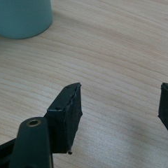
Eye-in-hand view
how far away is the cup seen at x=12, y=17 from the camera in this shot
Answer in centimeters. Round it.
Answer: 16
how far away is the spot at pixel x=139, y=23 from the camera in this shot
Answer in centimeters. Round it.
Answer: 19
how far away is the spot at pixel x=131, y=142 from the camera in this shot
Answer in centimeters. Round it.
Answer: 11
how far away is the spot at pixel x=159, y=111 from the camera in this shot
Answer in centimeters. Round it.
Answer: 11
